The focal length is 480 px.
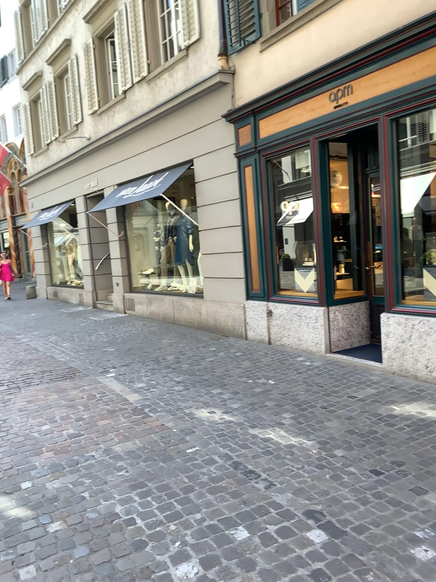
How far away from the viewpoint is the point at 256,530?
2.62m

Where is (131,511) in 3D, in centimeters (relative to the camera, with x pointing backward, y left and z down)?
(-285, 51, 130)

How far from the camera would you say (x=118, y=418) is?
4.44 m

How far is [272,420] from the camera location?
4191mm

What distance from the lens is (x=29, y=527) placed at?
2.78 m

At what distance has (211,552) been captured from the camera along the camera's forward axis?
8.06 feet

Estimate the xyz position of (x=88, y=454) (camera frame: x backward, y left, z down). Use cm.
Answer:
(-367, 99, 125)

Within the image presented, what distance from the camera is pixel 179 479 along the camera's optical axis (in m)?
3.21

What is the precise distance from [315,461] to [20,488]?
201 centimetres

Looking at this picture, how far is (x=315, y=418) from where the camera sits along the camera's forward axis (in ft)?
13.7

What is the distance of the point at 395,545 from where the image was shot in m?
2.45

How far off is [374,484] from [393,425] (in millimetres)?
996

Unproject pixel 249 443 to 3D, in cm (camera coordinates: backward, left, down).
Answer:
(-375, -24, 119)

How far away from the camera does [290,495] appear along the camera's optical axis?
2951 millimetres
